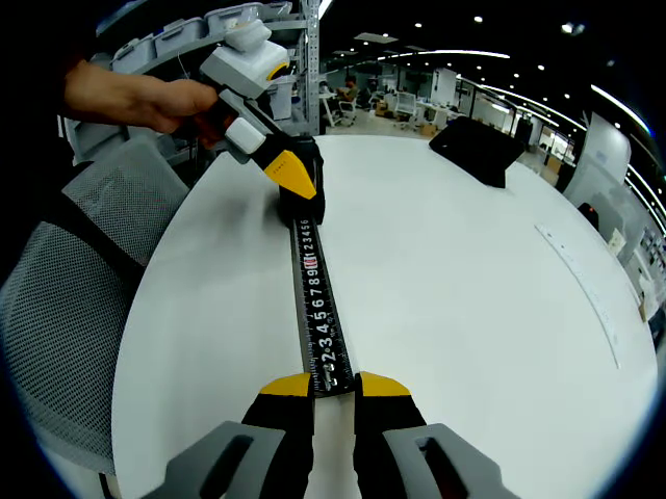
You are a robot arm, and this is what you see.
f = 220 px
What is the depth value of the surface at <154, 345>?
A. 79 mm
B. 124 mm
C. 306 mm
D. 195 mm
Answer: B
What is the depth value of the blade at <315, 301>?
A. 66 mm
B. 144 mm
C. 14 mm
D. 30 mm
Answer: B
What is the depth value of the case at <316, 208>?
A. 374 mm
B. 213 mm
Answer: B
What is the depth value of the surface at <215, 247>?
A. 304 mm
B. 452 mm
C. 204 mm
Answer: C
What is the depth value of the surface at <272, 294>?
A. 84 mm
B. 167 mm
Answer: B
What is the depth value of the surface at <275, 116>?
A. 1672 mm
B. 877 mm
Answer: B
